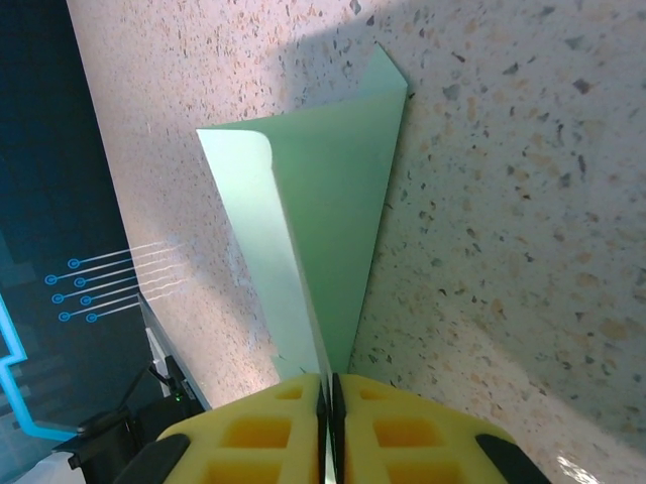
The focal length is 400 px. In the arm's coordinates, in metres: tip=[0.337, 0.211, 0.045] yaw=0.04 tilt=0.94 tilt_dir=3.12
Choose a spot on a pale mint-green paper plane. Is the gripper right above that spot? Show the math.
Pale mint-green paper plane: pixel (301, 175)
Where the gripper would land: (438, 333)
Gap right in the image: about -0.023 m
Gap up in the image: about 0.046 m
Image right, in the arm's axes = (cos(yaw), sin(yaw)) = (cos(0.04), sin(0.04)) = (0.999, 0.040)
Image up, in the arm's axes = (-sin(yaw), cos(yaw)) = (-0.040, 0.999)
Move = gap right * image right + gap up * image up = -0.023 * (0.999, 0.040) + 0.046 * (-0.040, 0.999) = (-0.025, 0.045) m
New position = tip + move = (0.337, 0.211) + (-0.025, 0.045) = (0.312, 0.256) m
Distance to move = sqrt((-0.025)^2 + 0.045^2) = 0.051 m
Lined up (within 0.02 m)? 0.051 >= 0.02, so no
